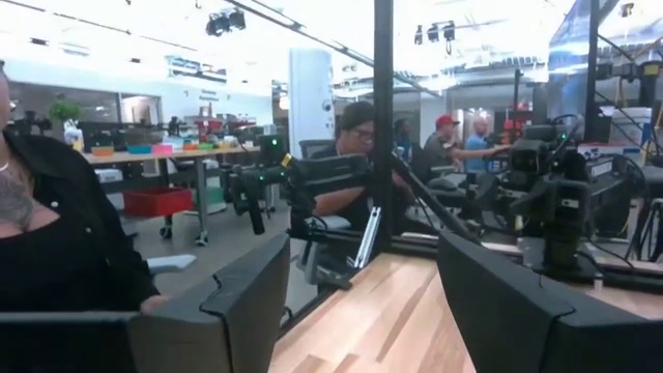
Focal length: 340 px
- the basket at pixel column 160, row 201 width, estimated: 10 in
